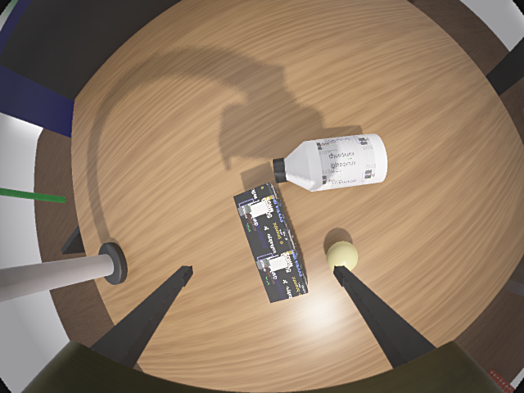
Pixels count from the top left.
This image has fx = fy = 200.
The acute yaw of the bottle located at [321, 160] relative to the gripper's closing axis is 6°.
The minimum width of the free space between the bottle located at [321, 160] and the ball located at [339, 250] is 65 mm.
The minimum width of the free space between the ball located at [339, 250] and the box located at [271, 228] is 30 mm.
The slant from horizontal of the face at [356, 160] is 15°.
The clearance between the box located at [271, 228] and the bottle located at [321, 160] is 5 mm.
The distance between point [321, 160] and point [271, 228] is 88 mm.
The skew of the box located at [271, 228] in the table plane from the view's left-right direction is 70°.
